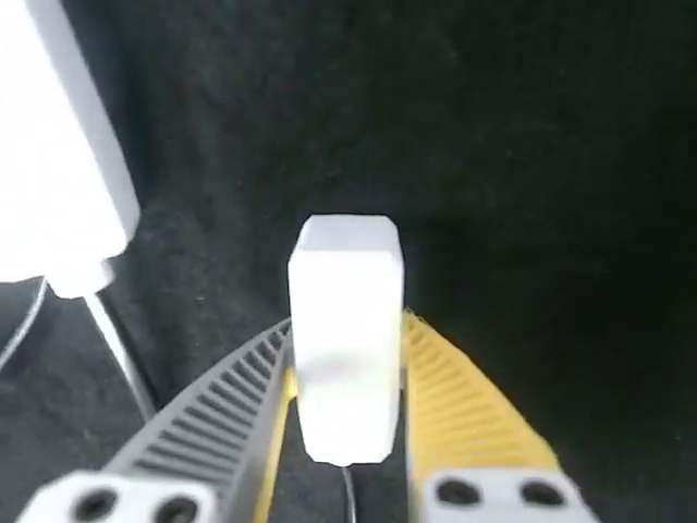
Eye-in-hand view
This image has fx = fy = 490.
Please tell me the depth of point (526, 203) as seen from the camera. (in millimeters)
around 112 millimeters
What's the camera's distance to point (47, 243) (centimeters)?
around 10.0 centimeters
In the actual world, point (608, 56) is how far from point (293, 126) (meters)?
around 0.065 meters
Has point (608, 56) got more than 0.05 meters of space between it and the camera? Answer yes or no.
yes
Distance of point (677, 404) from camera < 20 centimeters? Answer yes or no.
yes
